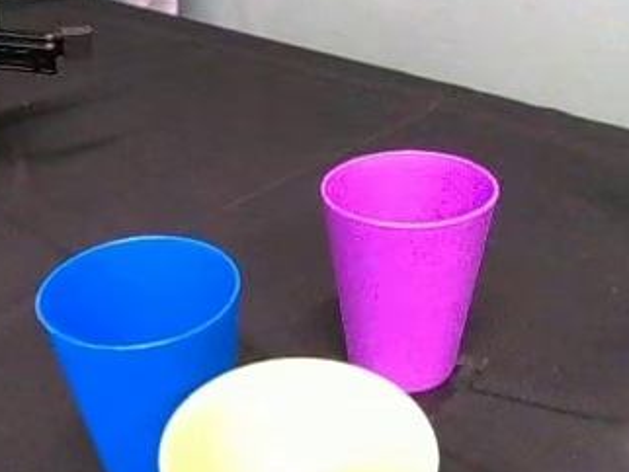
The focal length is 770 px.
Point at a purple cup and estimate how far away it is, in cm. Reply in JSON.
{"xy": [399, 205], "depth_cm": 32.3}
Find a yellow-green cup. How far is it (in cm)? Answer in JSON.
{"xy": [297, 463], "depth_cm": 20.7}
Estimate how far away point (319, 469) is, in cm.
20.6
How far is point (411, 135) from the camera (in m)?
0.521
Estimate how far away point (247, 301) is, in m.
0.374
